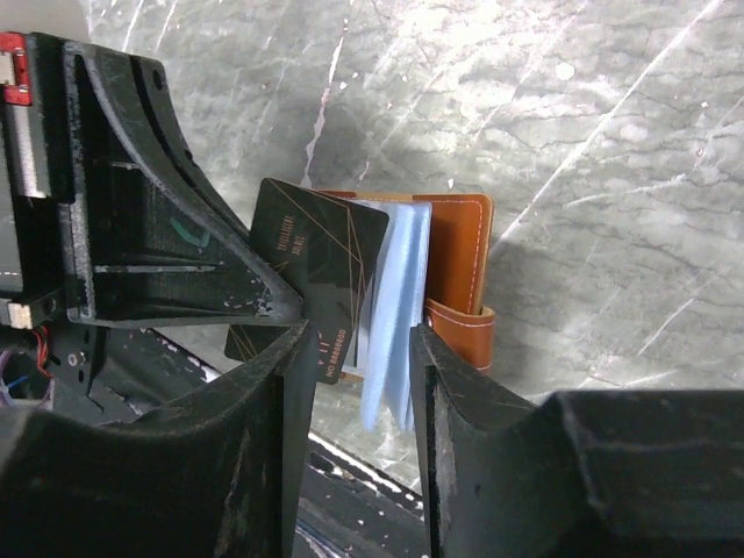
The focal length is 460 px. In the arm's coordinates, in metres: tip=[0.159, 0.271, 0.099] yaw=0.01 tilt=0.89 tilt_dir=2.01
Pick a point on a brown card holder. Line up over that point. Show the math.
Brown card holder: pixel (456, 313)
Where the gripper would land: (411, 311)
Error right in the image ≈ 0.019 m
Error up in the image ≈ 0.002 m
Image right, in the arm's axes = (cos(yaw), sin(yaw)) = (cos(0.01), sin(0.01)) = (1.000, 0.010)
Image up, in the arm's axes = (-sin(yaw), cos(yaw)) = (-0.010, 1.000)
Move = error right × image right + error up × image up = 0.019 × (1.000, 0.010) + 0.002 × (-0.010, 1.000) = (0.019, 0.002) m
Goal = tip + move = (0.159, 0.271) + (0.019, 0.002) = (0.178, 0.273) m
Distance to move = √(0.019² + 0.002²) = 0.019 m
Already lined up (within 0.02 m)? 0.019 < 0.02, so yes
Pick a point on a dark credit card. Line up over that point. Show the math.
Dark credit card: pixel (321, 241)
Where the gripper would land: (411, 311)
Error right in the image ≈ -0.039 m
Error up in the image ≈ 0.026 m
Image right, in the arm's axes = (cos(yaw), sin(yaw)) = (cos(0.01), sin(0.01)) = (1.000, 0.010)
Image up, in the arm's axes = (-sin(yaw), cos(yaw)) = (-0.010, 1.000)
Move = error right × image right + error up × image up = -0.039 × (1.000, 0.010) + 0.026 × (-0.010, 1.000) = (-0.039, 0.026) m
Goal = tip + move = (0.159, 0.271) + (-0.039, 0.026) = (0.120, 0.297) m
Distance to move = √((-0.039)² + 0.026²) = 0.047 m
Already lined up (within 0.02 m)? 0.047 ≥ 0.02, so no
